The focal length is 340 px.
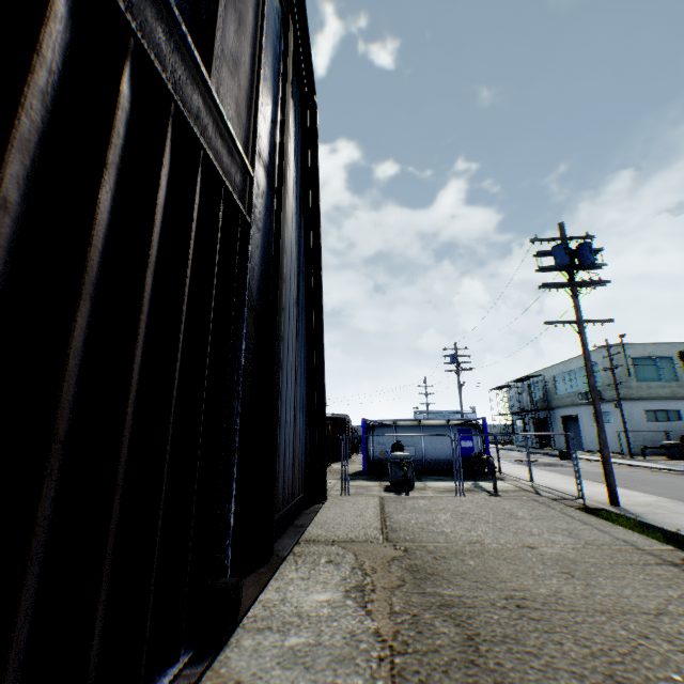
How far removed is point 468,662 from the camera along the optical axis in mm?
2721

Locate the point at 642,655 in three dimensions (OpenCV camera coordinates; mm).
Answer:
(2445, 2549, 2779)

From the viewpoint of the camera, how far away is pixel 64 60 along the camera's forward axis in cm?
186

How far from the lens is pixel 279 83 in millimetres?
6938

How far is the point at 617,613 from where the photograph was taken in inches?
134

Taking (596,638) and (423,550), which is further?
(423,550)

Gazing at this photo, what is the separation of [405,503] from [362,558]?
4.05 meters

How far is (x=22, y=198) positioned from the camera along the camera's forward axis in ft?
5.22

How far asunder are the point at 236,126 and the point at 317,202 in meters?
5.73

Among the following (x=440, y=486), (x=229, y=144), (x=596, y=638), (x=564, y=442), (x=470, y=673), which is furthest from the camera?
(x=564, y=442)

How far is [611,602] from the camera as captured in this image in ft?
12.0

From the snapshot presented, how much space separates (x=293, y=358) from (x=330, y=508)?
382 cm

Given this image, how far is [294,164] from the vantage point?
27.0 ft

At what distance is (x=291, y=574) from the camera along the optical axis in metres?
4.43

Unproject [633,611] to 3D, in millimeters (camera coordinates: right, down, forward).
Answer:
(2937, 2722, 3449)

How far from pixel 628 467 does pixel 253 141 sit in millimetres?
29788

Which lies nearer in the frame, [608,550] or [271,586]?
[271,586]

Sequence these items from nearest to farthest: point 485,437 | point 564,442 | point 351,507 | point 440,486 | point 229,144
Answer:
point 229,144 → point 351,507 → point 440,486 → point 485,437 → point 564,442

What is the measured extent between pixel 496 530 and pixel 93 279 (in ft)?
23.6

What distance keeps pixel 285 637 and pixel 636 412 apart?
38.4 metres

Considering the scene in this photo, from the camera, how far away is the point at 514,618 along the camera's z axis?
132 inches

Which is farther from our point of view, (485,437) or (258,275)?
(485,437)

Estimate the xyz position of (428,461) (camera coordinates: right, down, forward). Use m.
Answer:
(4.72, 6.54, 18.78)
